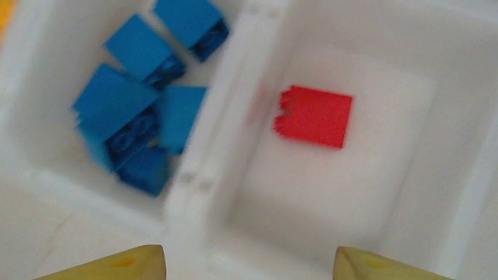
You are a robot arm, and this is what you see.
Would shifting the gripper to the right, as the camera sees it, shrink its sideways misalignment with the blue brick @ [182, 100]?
no
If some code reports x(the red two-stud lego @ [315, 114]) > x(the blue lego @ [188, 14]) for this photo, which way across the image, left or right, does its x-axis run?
right
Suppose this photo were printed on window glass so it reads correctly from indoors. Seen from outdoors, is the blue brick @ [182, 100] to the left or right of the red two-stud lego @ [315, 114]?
right
